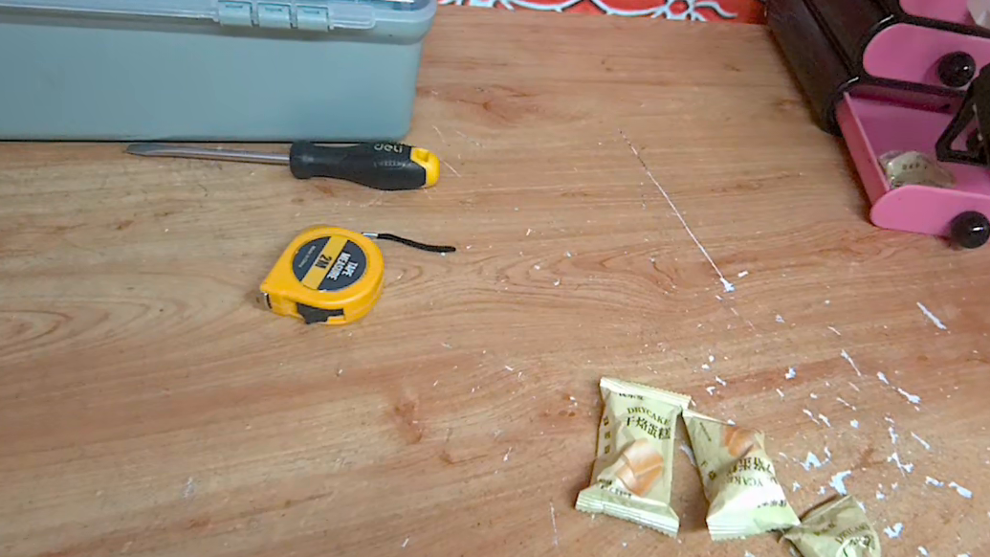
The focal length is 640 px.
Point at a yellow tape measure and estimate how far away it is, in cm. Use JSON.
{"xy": [320, 286], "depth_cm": 36.6}
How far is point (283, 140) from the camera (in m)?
0.448
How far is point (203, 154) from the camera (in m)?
0.431
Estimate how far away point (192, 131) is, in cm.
42.4
